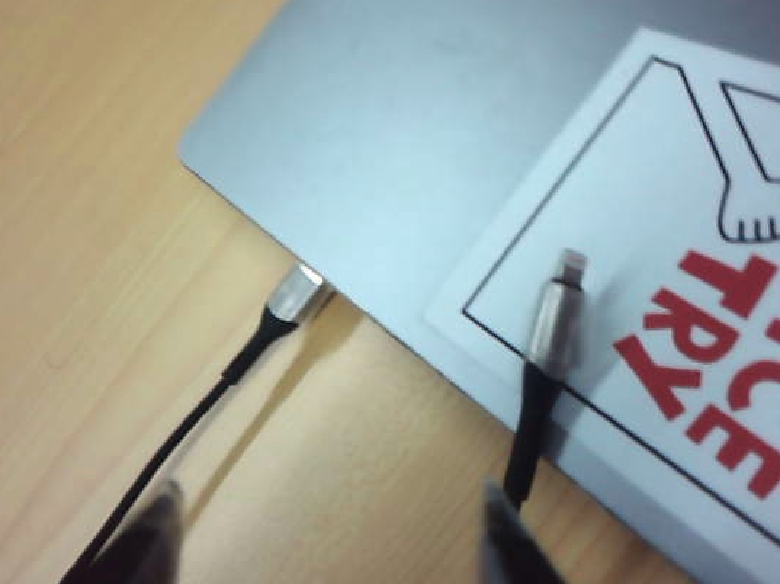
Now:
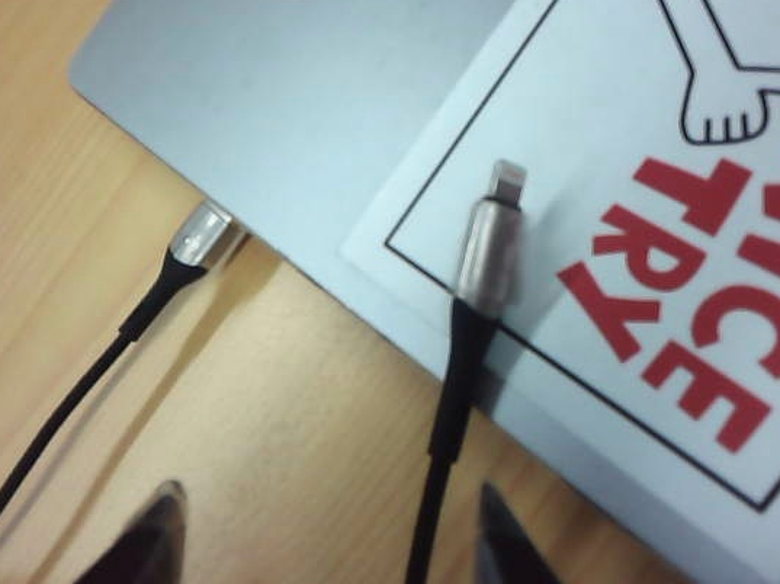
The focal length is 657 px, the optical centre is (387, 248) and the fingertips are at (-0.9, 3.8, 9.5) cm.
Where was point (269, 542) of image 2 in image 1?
[351, 566]
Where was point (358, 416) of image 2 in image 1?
[432, 458]
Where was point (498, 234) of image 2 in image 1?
[564, 310]
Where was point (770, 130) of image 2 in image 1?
out of view
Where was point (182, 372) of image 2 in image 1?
[273, 412]
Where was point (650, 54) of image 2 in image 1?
[692, 164]
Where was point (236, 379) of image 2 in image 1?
[321, 421]
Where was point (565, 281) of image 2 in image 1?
[620, 350]
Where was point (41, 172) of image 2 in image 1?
[144, 228]
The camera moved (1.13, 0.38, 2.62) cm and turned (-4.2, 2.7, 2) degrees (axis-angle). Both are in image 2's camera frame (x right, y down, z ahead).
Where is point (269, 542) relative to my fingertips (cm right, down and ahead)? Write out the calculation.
Match in image 1: (351, 566)
Lens distortion: small
Without the rotation = (351, 566) rotated by (4.2, -2.7, -2) degrees = (331, 511)
Shift in x = 331 - 269 = 62 px
Pixels from centre = 331 - 387 = -56 px
Depth = (focal length * move right - pixels from centre * move ahead) / shift = (657 * 1.13 - (-56) * 2.62) / 62 = (742.41 - (-146.72)) / 62 = 889.13 / 62 = 14.3 cm
Right of the camera = (x - centre x) * depth / focal length = (269 - 387) * 14.3 / 657 = -2.6 cm
Down from the camera = (y - centre y) * depth / focal length = (542 - 248) * 14.3 / 657 = 6.4 cm
Offset = (right, down, depth) - fingertips = (-2.6, 6.4, 14.3) - (-0.9, 3.8, 9.5) = (-1.7, 2.6, 4.8) cm
If I closed now, would that point be between the fingertips? no
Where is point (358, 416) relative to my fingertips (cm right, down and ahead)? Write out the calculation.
Match in image 1: (432, 458)
Lens distortion: small
Without the rotation = (432, 458) rotated by (4.2, -2.7, -2) degrees = (407, 405)
Shift in x = 407 - 358 = 49 px
Pixels from centre = 407 - 387 = 20 px
Depth = (focal length * move right - pixels from centre * move ahead) / shift = (657 * 1.13 - 20 * 2.62) / 49 = (742.41 - 52.4) / 49 = 690.01 / 49 = 14.1 cm
Right of the camera = (x - centre x) * depth / focal length = (358 - 387) * 14.1 / 657 = -0.6 cm
Down from the camera = (y - centre y) * depth / focal length = (416 - 248) * 14.1 / 657 = 3.6 cm
Offset = (right, down, depth) - fingertips = (-0.6, 3.6, 14.1) - (-0.9, 3.8, 9.5) = (0.3, -0.2, 4.6) cm
If I closed now, would that point be between the fingertips? no
